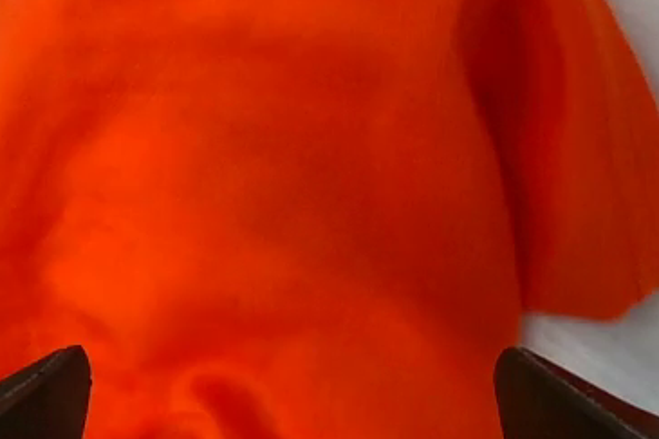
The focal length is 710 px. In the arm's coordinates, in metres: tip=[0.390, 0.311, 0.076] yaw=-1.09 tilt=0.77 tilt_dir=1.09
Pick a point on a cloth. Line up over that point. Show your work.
Cloth: at (297, 112)
Spot straight below the gripper: (382, 300)
Gap right in the image ≈ -0.020 m
Gap up in the image ≈ 0.050 m
Image right, in the arm's axes = (cos(yaw), sin(yaw)) = (cos(-1.09), sin(-1.09)) = (0.462, -0.887)
Image up, in the arm's axes = (-sin(yaw), cos(yaw)) = (0.887, 0.462)
Move = gap right × image right + gap up × image up = -0.020 × (0.462, -0.887) + 0.050 × (0.887, 0.462) = (0.035, 0.041) m
New position = tip + move = (0.390, 0.311) + (0.035, 0.041) = (0.425, 0.352) m
Length of the move = √(0.035² + 0.041²) = 0.054 m
Already lined up (within 0.02 m)? 0.054 ≥ 0.02, so no
